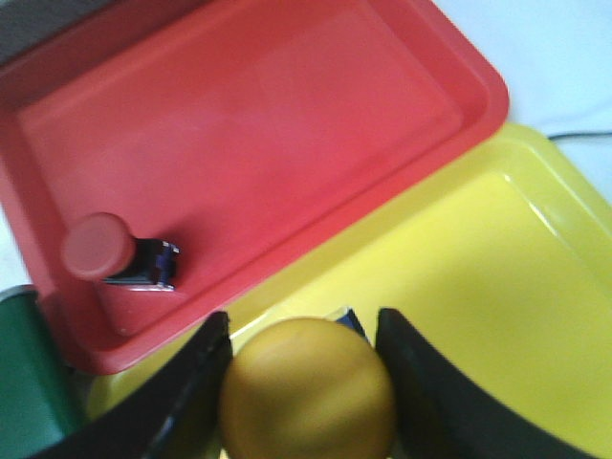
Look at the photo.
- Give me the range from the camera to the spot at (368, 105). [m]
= 0.344
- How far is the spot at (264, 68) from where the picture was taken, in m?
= 0.365
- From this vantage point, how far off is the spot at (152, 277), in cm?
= 28.8
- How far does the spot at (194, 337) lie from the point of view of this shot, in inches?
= 3.9
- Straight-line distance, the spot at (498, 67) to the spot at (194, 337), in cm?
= 32.2
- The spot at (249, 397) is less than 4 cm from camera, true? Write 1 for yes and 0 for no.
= 0
